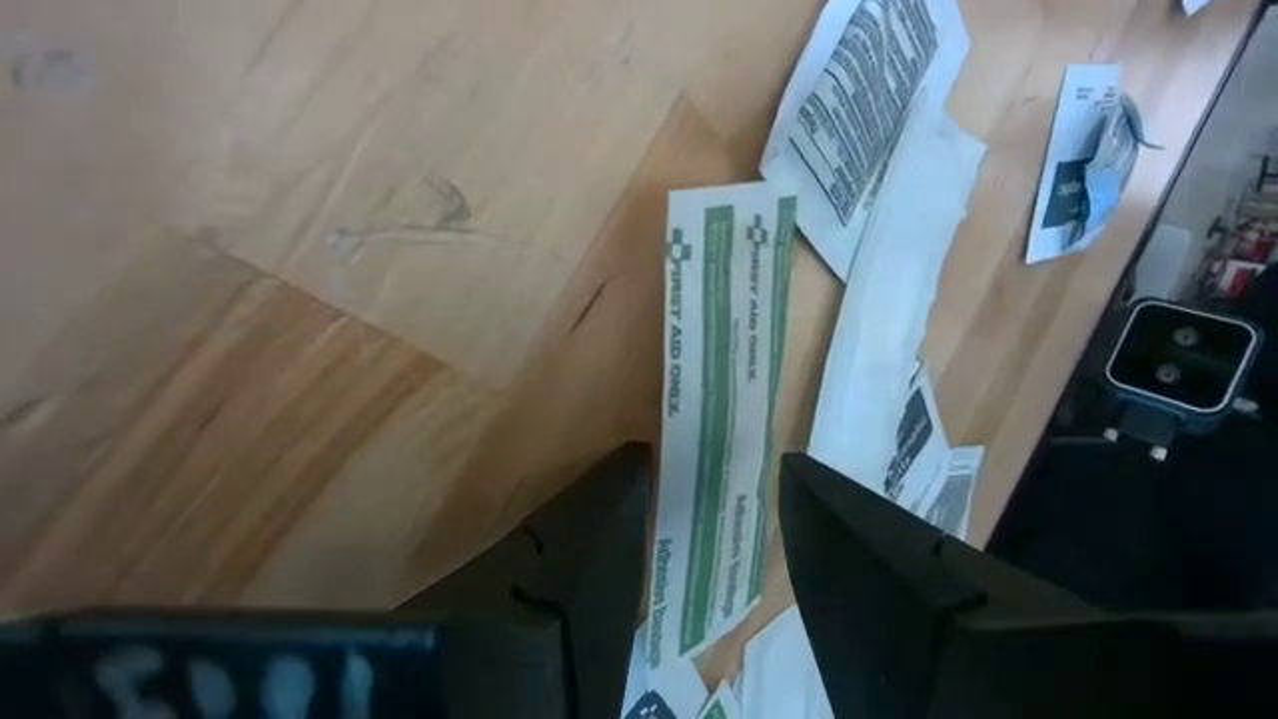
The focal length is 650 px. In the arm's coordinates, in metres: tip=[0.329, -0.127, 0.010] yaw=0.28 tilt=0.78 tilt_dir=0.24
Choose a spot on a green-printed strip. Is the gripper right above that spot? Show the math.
Green-printed strip: pixel (715, 310)
Going straight down, the gripper lands at: (684, 470)
Offset right in the image ~ 0.006 m
Offset up in the image ~ 0.027 m
Image right, in the arm's axes = (cos(yaw), sin(yaw)) = (cos(0.28), sin(0.28)) = (0.961, 0.276)
Image up, in the arm's axes = (-sin(yaw), cos(yaw)) = (-0.276, 0.961)
Move = offset right * image right + offset up * image up = 0.006 * (0.961, 0.276) + 0.027 * (-0.276, 0.961) = (-0.002, 0.028) m
Target = tip + move = (0.329, -0.127) + (-0.002, 0.028) = (0.327, -0.099) m
Length of the move = sqrt((-0.002)**2 + 0.028**2) = 0.028 m
Lined up (within 0.02 m)? 0.028 >= 0.02, so no
